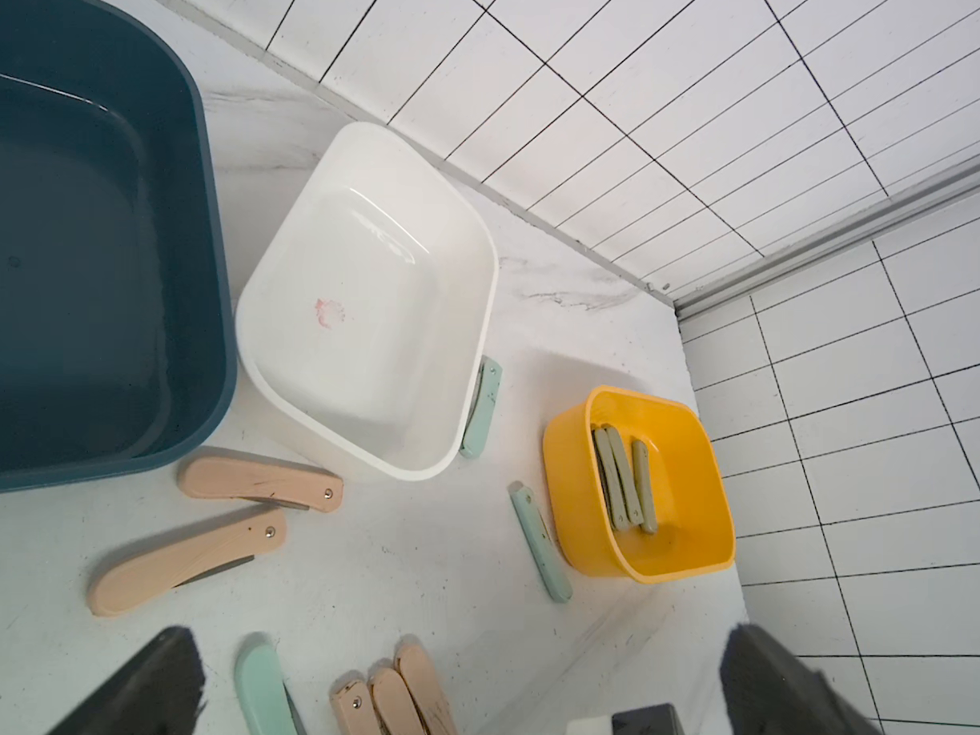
Prompt: left or right of the gripper, the white box near 476,260?
a) right b) left
Response: a)

Prompt: How far across, left or right, is the yellow box near 556,476 from the jaws?
a) left: 3.8 in b) right: 3.8 in
Response: b)

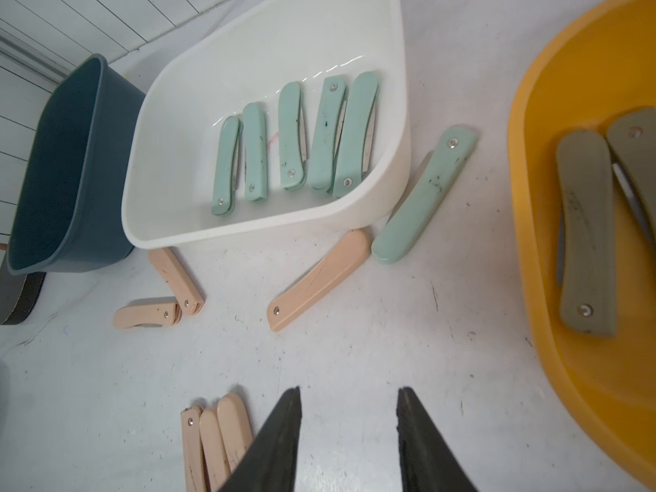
Prompt: left or right of the gripper, the loose mint-green knife?
a) left b) right
Response: b)

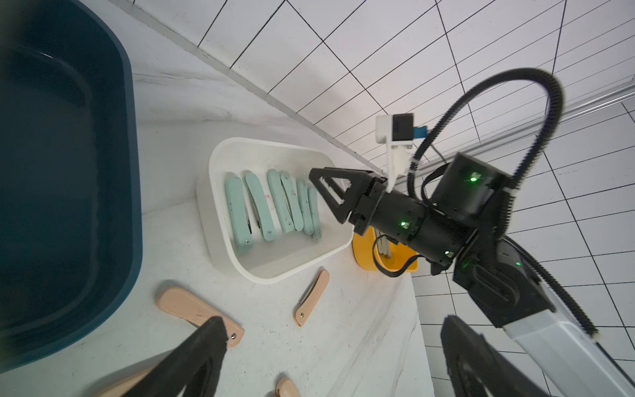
Prompt: left or right of the gripper, the blue box near 132,178?
a) left b) right
Response: a)

